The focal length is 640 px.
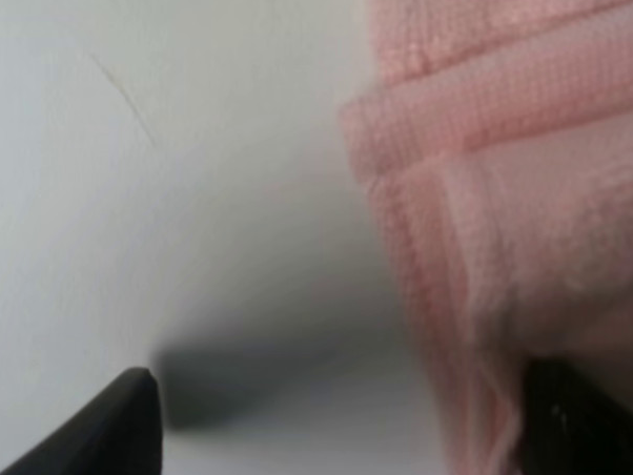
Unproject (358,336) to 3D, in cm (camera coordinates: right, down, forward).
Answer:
(0.7, 1.7, 11.3)

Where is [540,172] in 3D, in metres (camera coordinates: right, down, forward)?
(0.034, -0.010, 0.097)

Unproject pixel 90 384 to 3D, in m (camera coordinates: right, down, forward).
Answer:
(-0.041, 0.027, 0.117)

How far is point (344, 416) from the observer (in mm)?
120

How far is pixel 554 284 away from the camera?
0.323 ft

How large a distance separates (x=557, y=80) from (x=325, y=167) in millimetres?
36

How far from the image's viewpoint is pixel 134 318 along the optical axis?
111 mm

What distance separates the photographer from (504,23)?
9.3cm

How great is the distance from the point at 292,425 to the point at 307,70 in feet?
0.213

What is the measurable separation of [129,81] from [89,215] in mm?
23

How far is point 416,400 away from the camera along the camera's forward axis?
0.118m

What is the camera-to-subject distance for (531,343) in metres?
0.106

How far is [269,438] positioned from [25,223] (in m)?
0.059

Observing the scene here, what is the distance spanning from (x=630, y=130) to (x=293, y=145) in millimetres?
49

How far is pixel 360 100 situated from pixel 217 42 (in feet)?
0.076

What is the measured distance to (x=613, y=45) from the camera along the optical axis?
9.1 cm

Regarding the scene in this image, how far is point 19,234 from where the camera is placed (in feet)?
0.352

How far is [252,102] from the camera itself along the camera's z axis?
0.323ft
